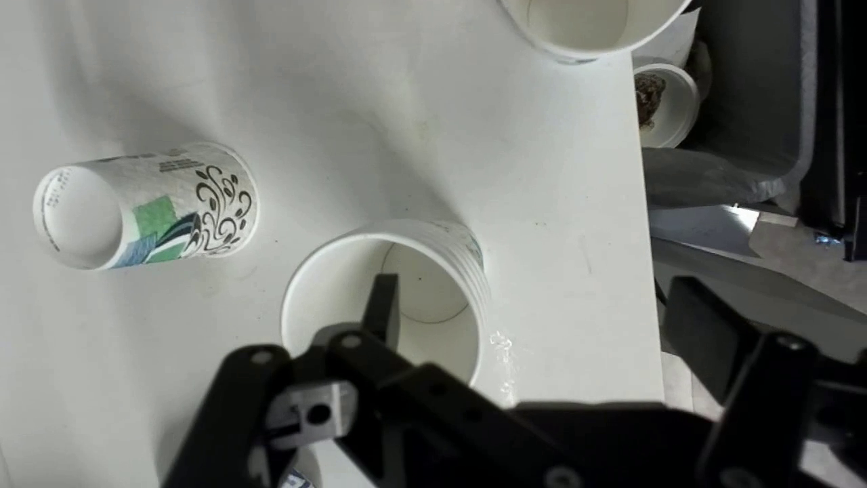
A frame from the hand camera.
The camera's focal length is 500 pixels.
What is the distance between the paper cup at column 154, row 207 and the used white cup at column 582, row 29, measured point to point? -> 27.9 cm
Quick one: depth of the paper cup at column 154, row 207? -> 28.7 cm
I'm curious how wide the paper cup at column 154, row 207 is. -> 6.5 cm
